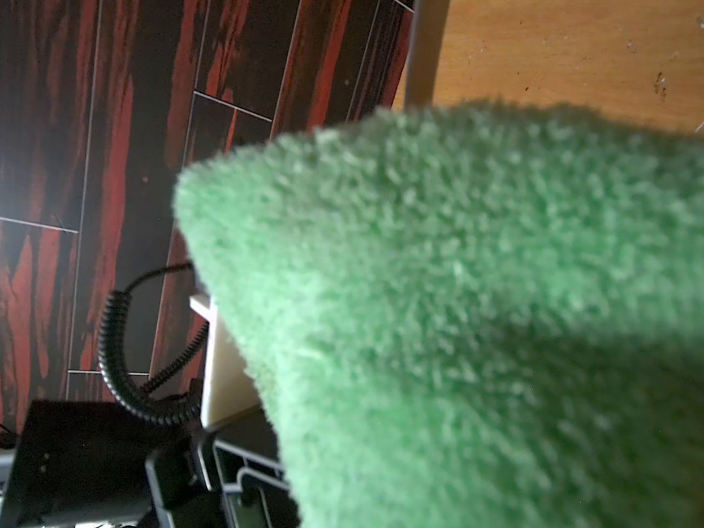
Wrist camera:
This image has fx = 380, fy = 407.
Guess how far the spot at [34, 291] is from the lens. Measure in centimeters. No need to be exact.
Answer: 63
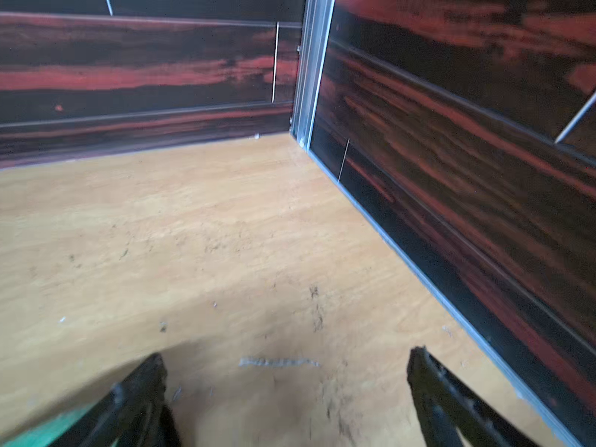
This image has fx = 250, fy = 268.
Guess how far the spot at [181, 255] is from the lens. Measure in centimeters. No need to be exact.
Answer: 25
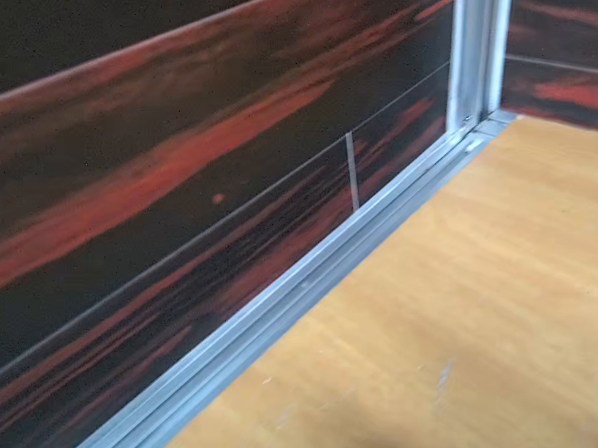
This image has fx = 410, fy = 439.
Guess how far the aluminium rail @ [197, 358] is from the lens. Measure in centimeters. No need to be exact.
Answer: 29
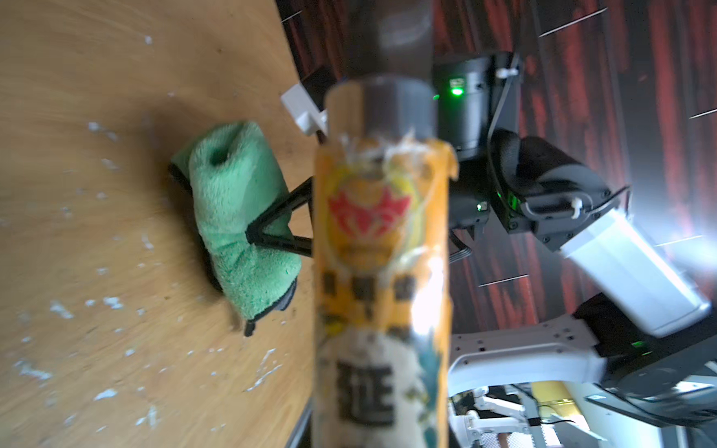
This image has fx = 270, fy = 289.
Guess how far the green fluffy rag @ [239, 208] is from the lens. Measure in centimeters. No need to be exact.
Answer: 21
